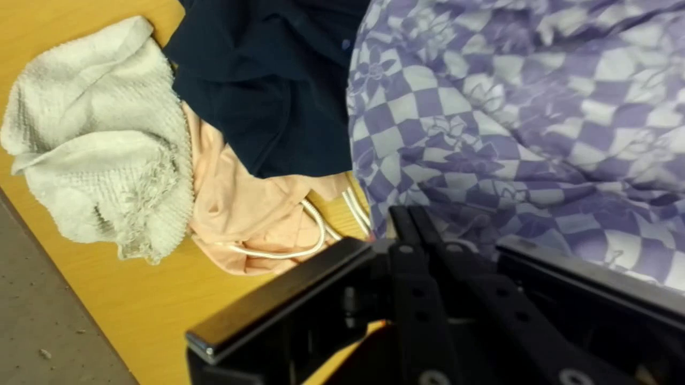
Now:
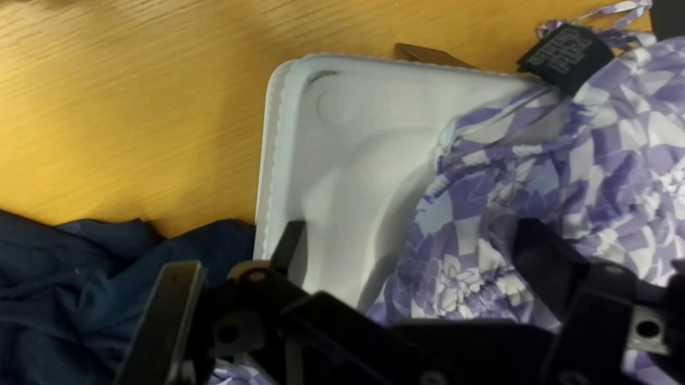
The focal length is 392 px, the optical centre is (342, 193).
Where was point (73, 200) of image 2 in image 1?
out of view
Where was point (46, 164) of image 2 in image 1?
out of view
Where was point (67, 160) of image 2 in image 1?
out of view
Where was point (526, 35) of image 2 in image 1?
out of view
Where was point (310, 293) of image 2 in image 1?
on the gripper
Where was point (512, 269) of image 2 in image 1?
on the gripper
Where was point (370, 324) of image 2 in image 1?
on the gripper
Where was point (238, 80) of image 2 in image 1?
out of view
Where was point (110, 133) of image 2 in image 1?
out of view
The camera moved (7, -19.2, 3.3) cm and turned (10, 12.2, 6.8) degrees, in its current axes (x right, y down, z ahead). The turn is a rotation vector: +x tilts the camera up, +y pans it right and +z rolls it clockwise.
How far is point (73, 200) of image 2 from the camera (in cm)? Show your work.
In image 1: out of view, so can't triangulate
Estimated depth ≈ 29.6 cm
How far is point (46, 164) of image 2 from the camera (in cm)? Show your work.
In image 1: out of view, so can't triangulate
Estimated depth ≈ 28.9 cm
